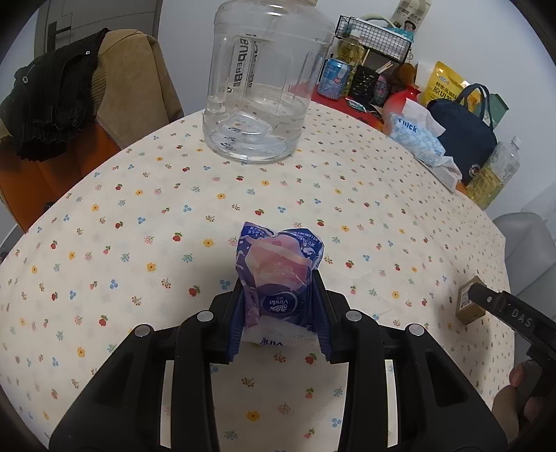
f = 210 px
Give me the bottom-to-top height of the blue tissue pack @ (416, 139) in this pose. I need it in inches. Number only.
2.1
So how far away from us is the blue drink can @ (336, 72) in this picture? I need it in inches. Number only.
17.0
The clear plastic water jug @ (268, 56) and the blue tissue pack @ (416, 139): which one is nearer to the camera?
clear plastic water jug
